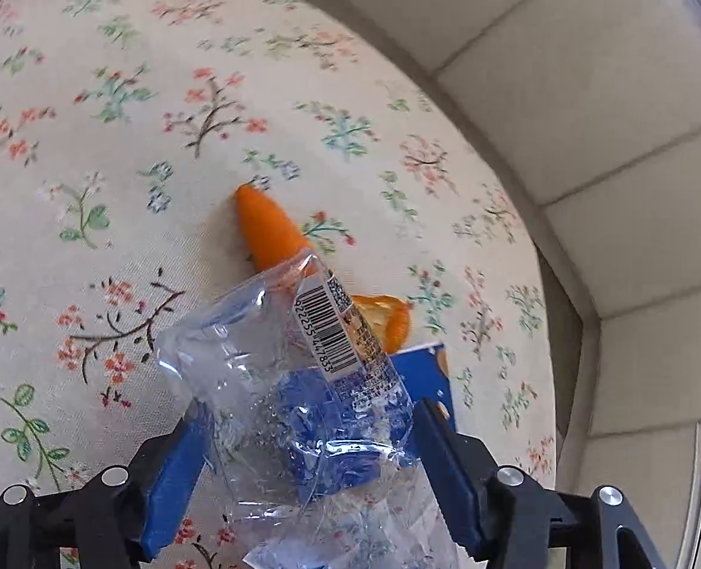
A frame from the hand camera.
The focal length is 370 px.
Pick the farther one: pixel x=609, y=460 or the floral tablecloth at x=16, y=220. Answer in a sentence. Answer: Of pixel x=609, y=460 and the floral tablecloth at x=16, y=220, the one farther from the camera is pixel x=609, y=460.
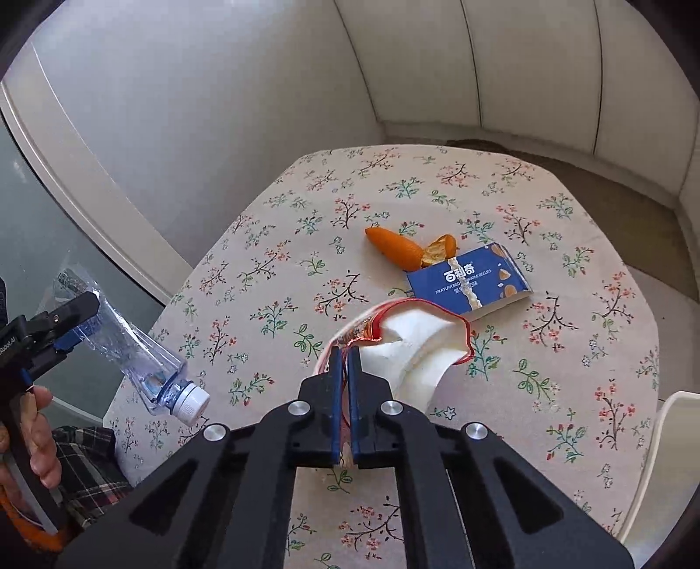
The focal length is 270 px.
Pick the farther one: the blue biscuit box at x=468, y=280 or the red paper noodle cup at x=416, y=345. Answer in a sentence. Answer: Of the blue biscuit box at x=468, y=280 and the red paper noodle cup at x=416, y=345, the one farther from the camera is the blue biscuit box.
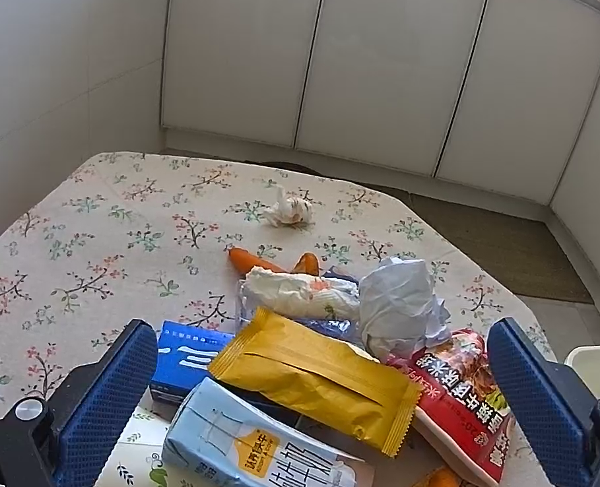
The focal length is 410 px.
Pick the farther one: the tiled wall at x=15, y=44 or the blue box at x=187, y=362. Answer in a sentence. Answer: Of the tiled wall at x=15, y=44 and the blue box at x=187, y=362, the one farther from the camera is the tiled wall.
